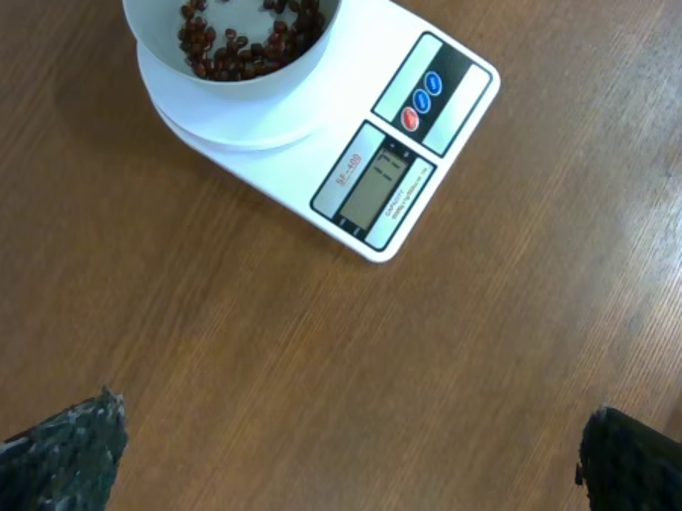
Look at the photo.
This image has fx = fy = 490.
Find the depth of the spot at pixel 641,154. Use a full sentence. The depth of the spot at pixel 641,154 is 323mm.
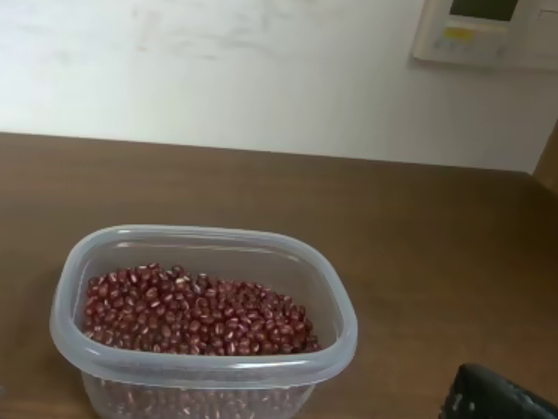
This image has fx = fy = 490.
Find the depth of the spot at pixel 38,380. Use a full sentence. The depth of the spot at pixel 38,380 is 274mm.
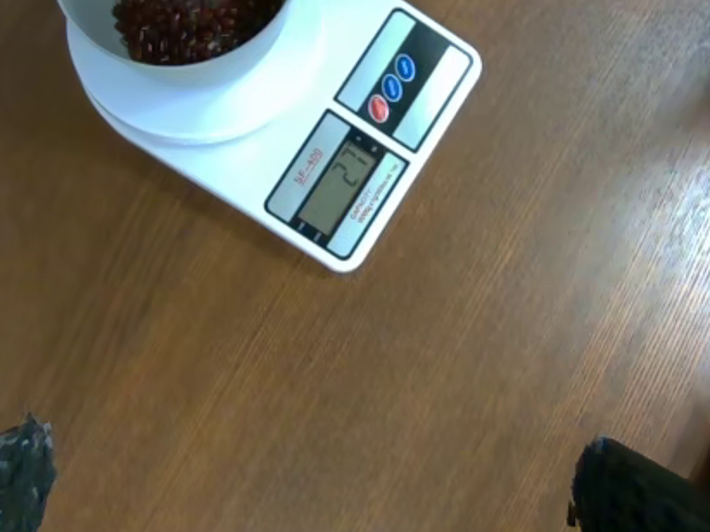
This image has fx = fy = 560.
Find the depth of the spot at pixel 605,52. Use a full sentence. The depth of the spot at pixel 605,52 is 350mm.
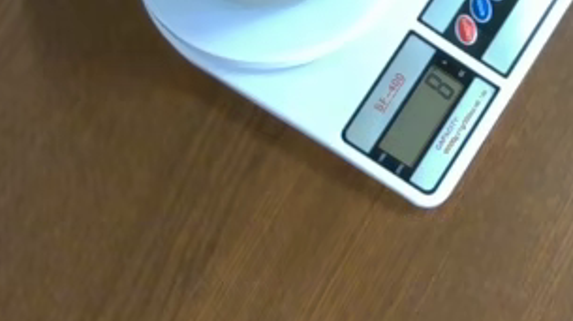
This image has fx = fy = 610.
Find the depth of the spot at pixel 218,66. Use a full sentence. The depth of the spot at pixel 218,66 is 327mm.
